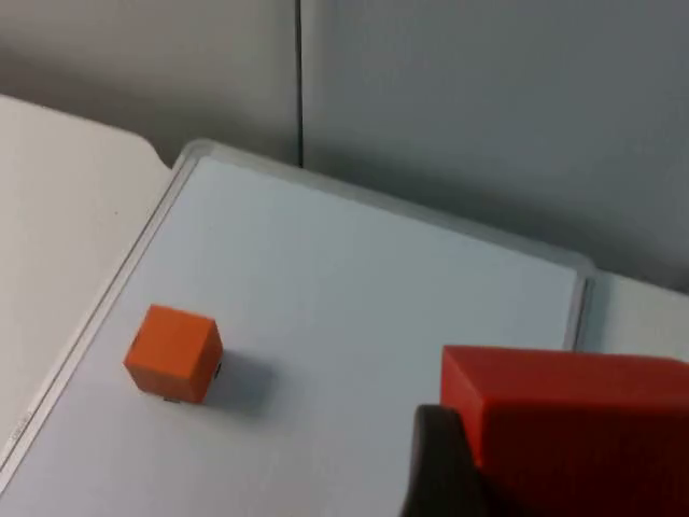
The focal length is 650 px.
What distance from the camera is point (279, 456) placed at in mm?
493

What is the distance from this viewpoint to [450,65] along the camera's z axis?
1.628 ft

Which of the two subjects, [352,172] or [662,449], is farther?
[352,172]

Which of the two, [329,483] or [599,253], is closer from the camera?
[329,483]

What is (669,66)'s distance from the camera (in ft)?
1.431

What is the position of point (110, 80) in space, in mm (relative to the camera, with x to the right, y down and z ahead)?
(-231, -195, 655)

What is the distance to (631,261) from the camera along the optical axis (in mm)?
615

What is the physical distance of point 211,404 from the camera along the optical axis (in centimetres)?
51.0

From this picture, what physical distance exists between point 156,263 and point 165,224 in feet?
0.132

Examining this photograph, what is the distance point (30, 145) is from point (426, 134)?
1.247ft

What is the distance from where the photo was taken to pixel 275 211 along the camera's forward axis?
23.74 inches

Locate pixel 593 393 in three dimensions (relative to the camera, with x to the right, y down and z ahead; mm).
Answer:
(39, 18, 102)

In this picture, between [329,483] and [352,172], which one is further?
[352,172]

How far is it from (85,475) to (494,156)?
1.341ft

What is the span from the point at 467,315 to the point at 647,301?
0.167 metres

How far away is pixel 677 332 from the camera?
1.887ft

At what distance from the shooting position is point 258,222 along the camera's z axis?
596 millimetres

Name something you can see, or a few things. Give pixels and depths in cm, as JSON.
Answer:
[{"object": "grey partition wall", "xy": [484, 107], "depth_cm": 51.9}, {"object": "orange cube", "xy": [172, 352], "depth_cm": 47.2}, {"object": "red cube", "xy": [572, 427], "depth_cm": 9.6}]
